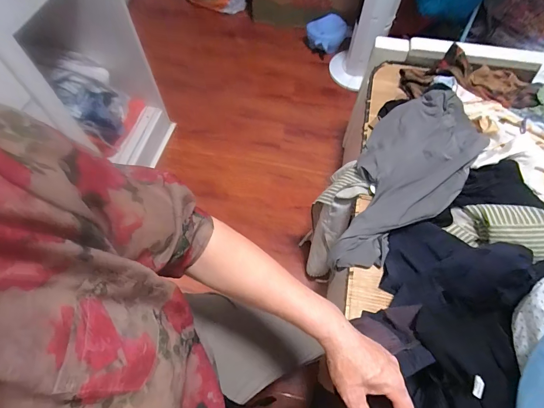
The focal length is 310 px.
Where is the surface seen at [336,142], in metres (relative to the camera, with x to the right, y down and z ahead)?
(0.273, -0.259, 1.328)

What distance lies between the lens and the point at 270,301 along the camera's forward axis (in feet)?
1.18

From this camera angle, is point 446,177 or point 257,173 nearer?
point 446,177

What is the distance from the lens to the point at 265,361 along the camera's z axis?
1.682 ft

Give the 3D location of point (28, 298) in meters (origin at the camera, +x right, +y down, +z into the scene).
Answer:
(-0.148, 0.057, 0.191)

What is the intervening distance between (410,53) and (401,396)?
0.91 m

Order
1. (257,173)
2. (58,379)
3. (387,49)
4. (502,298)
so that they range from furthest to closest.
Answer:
(257,173) > (387,49) > (502,298) > (58,379)

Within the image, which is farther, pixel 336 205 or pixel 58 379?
pixel 336 205

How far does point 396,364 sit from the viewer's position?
0.36m

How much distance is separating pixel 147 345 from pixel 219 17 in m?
2.01

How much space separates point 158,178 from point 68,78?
3.452 ft

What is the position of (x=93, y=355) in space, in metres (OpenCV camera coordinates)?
(-0.122, 0.103, 0.215)

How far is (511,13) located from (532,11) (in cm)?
9.3

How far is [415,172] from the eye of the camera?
0.68 m

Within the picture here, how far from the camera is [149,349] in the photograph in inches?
10.16

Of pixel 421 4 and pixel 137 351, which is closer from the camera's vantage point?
pixel 137 351

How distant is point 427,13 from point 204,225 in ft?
5.17

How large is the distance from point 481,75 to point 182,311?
3.247 ft

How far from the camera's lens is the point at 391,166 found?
2.336 feet

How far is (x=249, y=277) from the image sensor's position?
0.36 metres

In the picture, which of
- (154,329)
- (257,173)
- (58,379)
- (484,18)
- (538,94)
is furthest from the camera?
(484,18)

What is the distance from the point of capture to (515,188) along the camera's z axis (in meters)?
0.64

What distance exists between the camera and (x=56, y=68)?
1.08 metres
